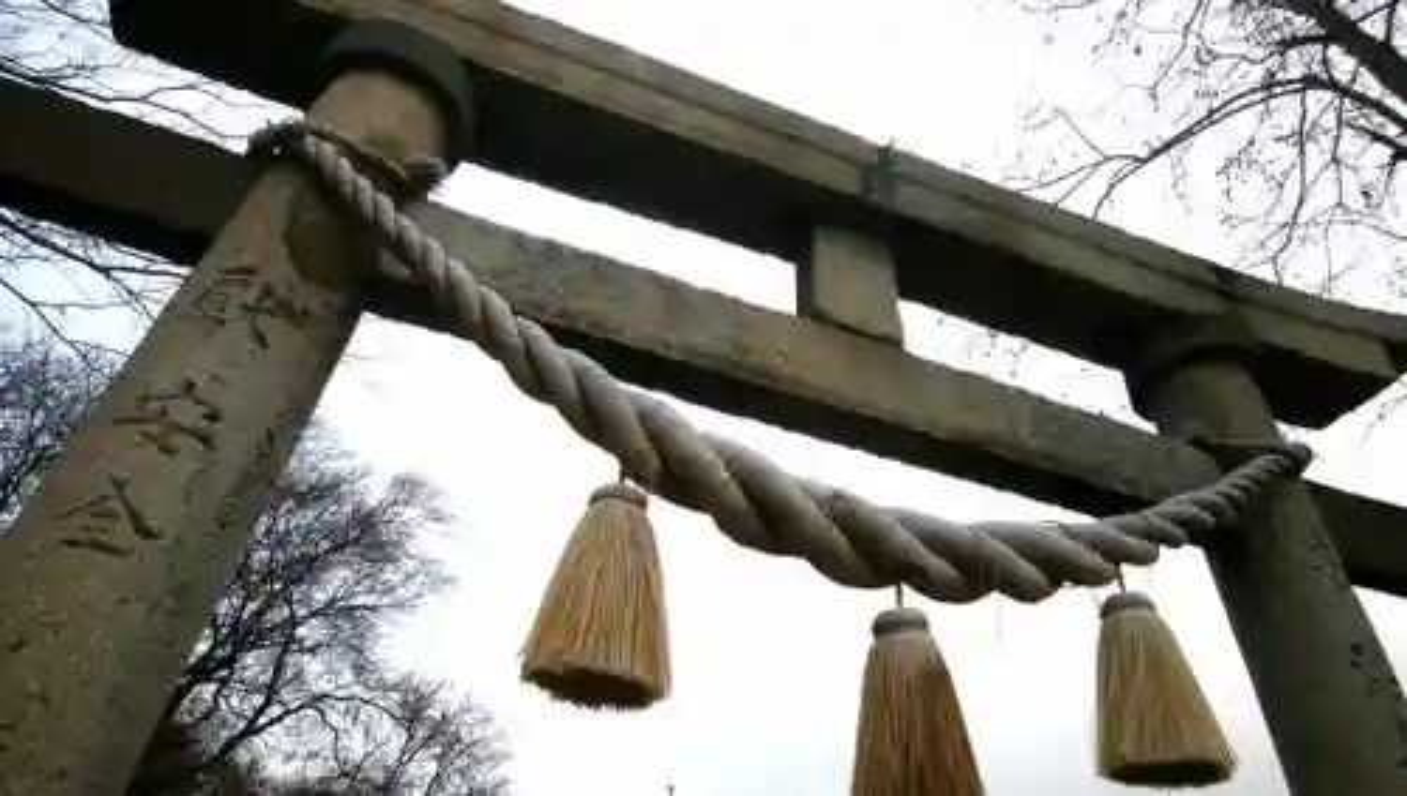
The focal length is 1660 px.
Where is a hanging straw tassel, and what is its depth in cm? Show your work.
Pixel: (603, 611)
Edge pixels: (592, 707), (623, 482)
Size in the image = √((623 − 592)² + (707 − 482)²) = 227 px
Real size ≈ 48.6 cm
Depth = focal length × real size / size in the image = 1660 × 48.6 / 227 = 355.4 cm
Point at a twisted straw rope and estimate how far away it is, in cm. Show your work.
Pixel: (741, 468)
Edge pixels: (251, 147), (1112, 578)
Size in the image = √((1112 − 251)² + (578 − 147)²) = 963 px
Real size ≈ 217.7 cm
Depth = focal length × real size / size in the image = 1660 × 217.7 / 963 = 375.3 cm
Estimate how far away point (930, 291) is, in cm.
548.1
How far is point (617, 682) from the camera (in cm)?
351.9
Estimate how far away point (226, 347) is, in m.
3.873
